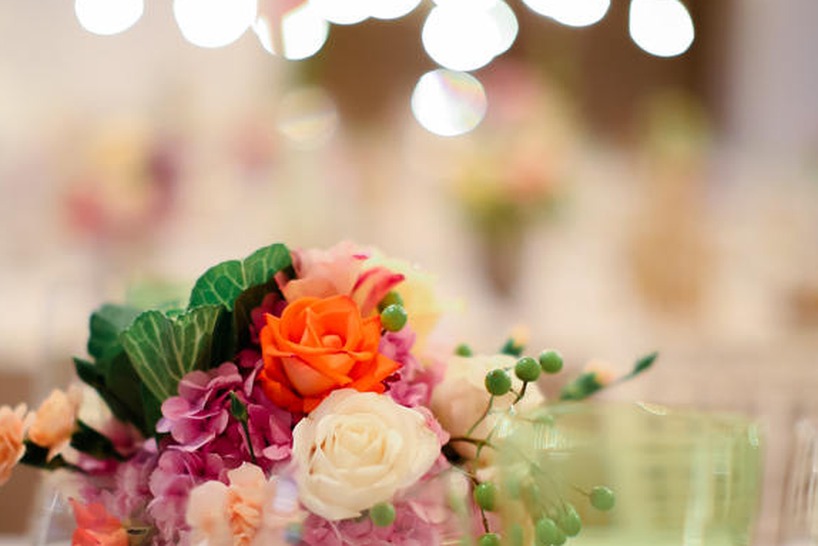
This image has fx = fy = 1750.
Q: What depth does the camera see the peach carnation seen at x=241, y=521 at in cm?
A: 59.6
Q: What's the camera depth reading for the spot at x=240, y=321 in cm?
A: 69.4
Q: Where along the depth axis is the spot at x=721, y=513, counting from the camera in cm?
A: 58.5
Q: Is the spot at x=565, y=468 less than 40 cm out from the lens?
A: No
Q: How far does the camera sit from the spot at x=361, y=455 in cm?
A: 62.9
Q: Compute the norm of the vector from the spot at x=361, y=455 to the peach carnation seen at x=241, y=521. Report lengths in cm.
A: 5.6
